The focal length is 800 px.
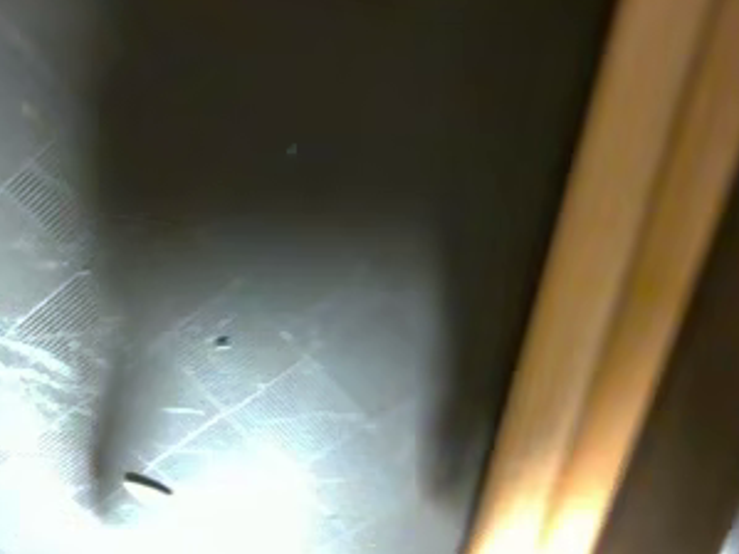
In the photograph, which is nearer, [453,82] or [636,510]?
[453,82]

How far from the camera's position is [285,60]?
3.22 inches

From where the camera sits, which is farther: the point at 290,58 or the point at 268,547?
the point at 268,547

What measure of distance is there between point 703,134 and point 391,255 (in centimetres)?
3.4

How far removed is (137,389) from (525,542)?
5.4cm

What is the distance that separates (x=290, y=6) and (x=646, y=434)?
66 mm

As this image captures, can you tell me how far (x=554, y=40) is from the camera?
0.085 metres

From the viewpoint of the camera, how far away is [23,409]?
93 millimetres

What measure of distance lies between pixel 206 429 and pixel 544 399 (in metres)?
0.041

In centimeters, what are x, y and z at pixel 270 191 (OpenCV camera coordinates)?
(-1.1, -0.9, 8.7)

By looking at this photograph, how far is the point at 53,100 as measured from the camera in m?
0.080

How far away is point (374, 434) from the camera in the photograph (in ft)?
0.328

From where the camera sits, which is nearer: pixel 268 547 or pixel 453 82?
pixel 453 82

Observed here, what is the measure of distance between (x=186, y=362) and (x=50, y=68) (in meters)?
0.036

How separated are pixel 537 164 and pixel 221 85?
0.034 m

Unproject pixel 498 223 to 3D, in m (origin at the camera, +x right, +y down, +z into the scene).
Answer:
(0.014, -0.006, 0.092)

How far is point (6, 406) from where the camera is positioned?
93mm

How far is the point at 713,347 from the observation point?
0.100 meters

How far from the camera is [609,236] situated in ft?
0.301

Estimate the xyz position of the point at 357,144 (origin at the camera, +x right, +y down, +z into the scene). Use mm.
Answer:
(-2, -14, 86)

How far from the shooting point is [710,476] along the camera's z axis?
4.23 inches
